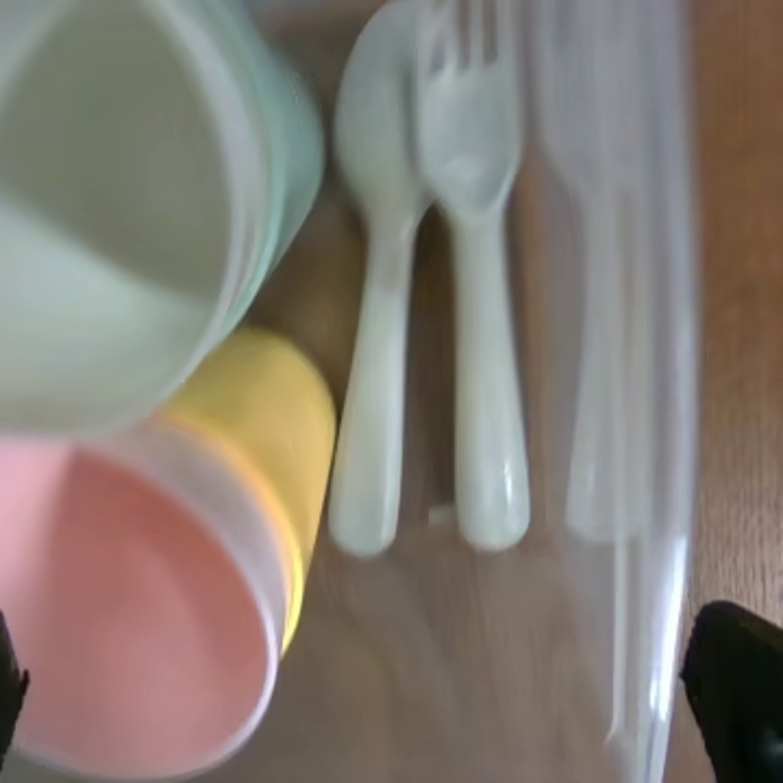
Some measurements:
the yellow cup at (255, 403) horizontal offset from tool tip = Left 2 centimeters
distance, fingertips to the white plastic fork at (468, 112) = 14 centimeters
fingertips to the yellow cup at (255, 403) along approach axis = 7 centimeters
